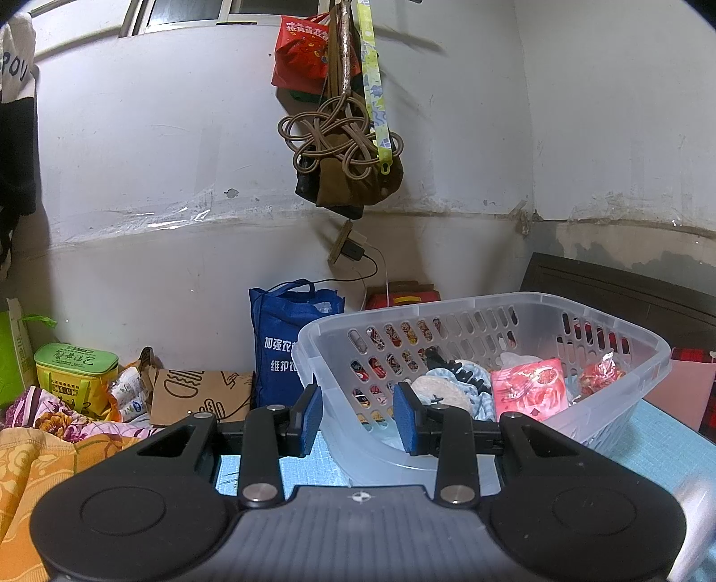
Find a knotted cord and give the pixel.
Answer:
[340, 134]

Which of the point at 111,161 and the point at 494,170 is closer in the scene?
the point at 111,161

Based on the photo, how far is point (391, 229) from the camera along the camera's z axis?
106.1cm

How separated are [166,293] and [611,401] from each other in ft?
3.297

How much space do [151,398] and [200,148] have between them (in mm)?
746

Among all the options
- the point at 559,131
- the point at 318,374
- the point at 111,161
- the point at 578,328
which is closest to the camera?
the point at 318,374

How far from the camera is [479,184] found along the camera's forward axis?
1126mm

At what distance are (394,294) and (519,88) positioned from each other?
3.568ft

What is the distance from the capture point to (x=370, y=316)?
0.891 feet

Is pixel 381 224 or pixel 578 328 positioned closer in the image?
pixel 578 328

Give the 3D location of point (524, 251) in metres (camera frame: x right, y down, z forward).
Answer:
(0.708, -0.286, 1.272)

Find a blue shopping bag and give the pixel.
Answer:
[287, 340]

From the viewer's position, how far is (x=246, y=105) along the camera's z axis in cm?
79.1

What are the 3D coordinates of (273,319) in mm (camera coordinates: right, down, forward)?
(-228, 4, 877)

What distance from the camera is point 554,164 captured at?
1.085m

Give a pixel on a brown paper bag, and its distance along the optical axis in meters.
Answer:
(197, 394), 0.869 meters

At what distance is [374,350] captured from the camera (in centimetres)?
26.6

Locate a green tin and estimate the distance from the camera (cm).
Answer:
[74, 374], 65.1 cm

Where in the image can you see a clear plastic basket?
(560, 309)

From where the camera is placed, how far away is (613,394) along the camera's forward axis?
0.134 metres

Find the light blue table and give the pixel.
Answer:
(662, 434)

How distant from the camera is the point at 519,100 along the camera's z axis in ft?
3.543

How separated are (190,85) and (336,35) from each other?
1.466 feet
